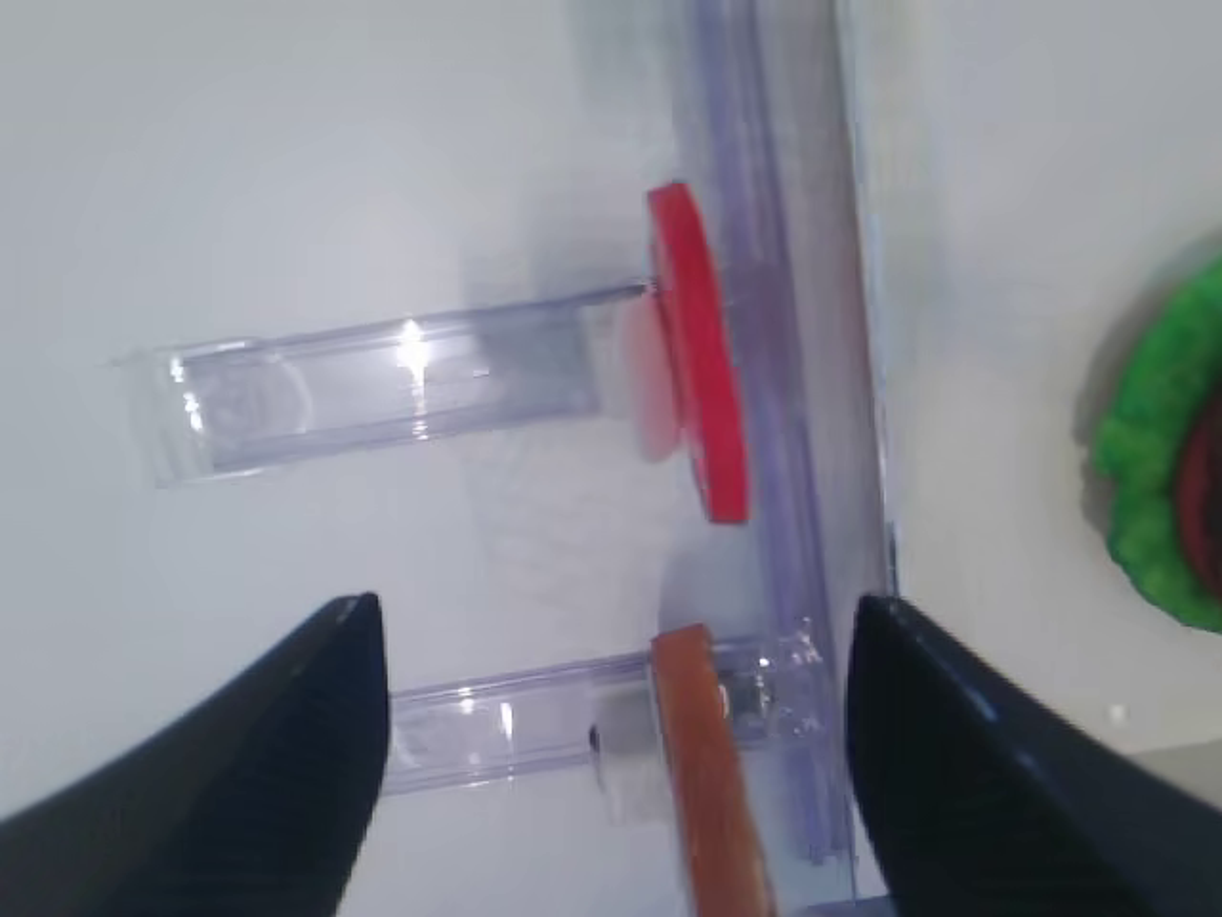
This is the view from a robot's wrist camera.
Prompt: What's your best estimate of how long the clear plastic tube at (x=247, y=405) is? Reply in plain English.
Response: Around 13.2cm long.

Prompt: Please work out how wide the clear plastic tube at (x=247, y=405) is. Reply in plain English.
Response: Somewhere near 3.4cm.

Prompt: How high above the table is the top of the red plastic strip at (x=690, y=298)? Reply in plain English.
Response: Its top is 7.8cm up.

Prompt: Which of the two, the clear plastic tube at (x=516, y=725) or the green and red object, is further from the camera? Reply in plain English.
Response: The farther one is the clear plastic tube.

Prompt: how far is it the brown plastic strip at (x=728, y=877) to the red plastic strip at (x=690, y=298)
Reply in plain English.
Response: That's roughly 12.5cm.

